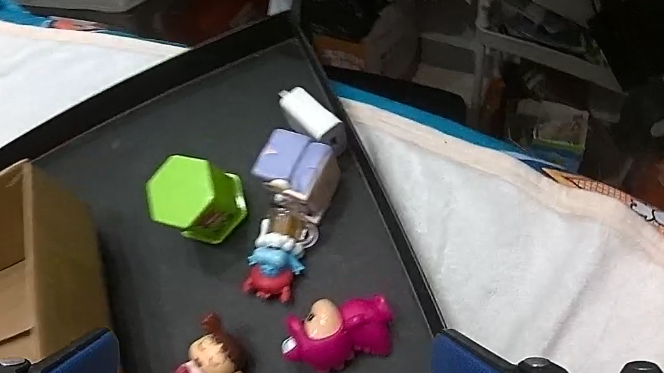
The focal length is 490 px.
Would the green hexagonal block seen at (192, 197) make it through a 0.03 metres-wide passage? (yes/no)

no

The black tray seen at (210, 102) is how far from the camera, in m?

about 0.391 metres

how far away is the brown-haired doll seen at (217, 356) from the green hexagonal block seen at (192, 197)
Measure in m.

about 0.096 metres

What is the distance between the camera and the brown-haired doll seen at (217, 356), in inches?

about 10.4 inches

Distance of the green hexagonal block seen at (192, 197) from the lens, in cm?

about 29.2 centimetres

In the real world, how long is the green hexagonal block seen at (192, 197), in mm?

about 66 millimetres

